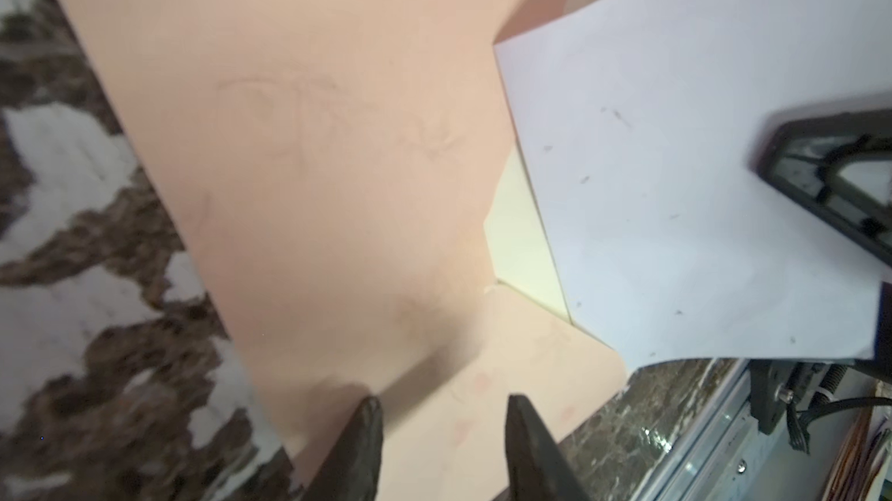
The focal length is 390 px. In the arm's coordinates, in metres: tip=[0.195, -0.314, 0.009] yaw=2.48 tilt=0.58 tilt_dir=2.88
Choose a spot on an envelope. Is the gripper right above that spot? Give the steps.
Envelope: pixel (289, 25)
Spot straight below the gripper: (416, 390)
Error right in the picture: about -0.025 m
Error up in the picture: about 0.084 m
Picture right, in the arm's axes = (cos(yaw), sin(yaw)) = (cos(2.48), sin(2.48)) = (-0.789, 0.614)
Picture up, in the arm's axes = (-sin(yaw), cos(yaw)) = (-0.614, -0.789)
Move = error right * picture right + error up * picture up = -0.025 * (-0.789, 0.614) + 0.084 * (-0.614, -0.789) = (-0.032, -0.082) m
Goal = tip + move = (0.195, -0.314) + (-0.032, -0.082) = (0.163, -0.396) m
Length of the move = sqrt((-0.032)^2 + (-0.082)^2) = 0.088 m
Lined up (within 0.02 m)? 0.088 >= 0.02, so no
